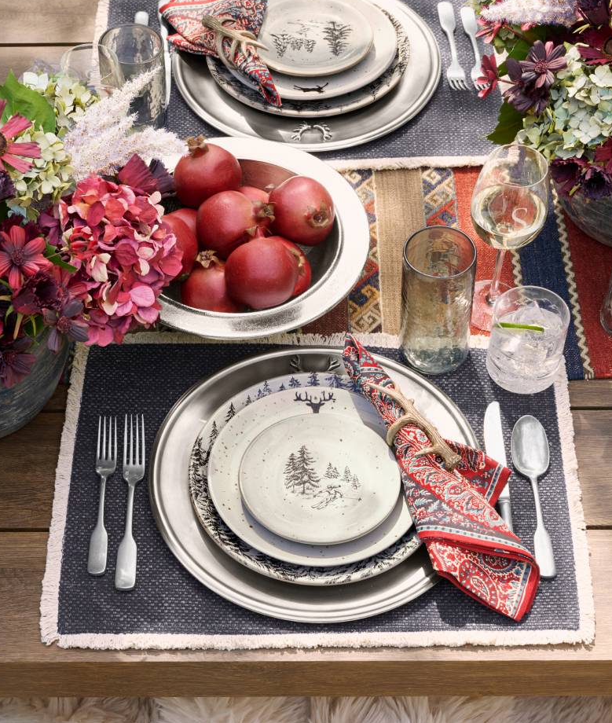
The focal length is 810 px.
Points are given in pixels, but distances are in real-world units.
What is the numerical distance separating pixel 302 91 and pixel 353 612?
2.67 feet

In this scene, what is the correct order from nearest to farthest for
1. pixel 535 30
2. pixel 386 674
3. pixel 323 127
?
1. pixel 386 674
2. pixel 535 30
3. pixel 323 127

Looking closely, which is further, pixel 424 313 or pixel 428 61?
pixel 428 61

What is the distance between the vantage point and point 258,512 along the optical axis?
88 centimetres

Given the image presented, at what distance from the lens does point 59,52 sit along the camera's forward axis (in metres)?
1.43

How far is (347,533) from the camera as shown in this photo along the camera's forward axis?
2.82 feet

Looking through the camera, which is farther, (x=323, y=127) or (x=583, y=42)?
(x=323, y=127)

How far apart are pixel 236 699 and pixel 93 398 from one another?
18.7 inches

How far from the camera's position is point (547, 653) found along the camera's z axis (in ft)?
2.76

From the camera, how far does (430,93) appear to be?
1.31m

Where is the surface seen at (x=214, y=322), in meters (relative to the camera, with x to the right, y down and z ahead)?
(-0.11, -0.05, 0.99)

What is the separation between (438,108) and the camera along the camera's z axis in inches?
51.9

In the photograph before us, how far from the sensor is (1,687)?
2.89ft

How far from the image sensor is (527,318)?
1047mm

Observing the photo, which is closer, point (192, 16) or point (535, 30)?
point (535, 30)

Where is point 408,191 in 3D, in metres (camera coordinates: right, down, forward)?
(0.16, -0.26, 1.24)

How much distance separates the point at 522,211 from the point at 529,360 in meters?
0.19

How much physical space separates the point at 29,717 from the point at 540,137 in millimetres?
1053

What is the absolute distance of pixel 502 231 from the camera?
3.42 feet

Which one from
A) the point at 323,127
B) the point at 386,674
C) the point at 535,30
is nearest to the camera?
the point at 386,674

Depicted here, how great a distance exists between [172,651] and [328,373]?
1.21 ft

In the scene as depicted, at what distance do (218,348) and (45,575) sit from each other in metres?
0.36

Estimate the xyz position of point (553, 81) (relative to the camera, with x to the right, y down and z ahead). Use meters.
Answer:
(0.30, -0.33, 0.96)
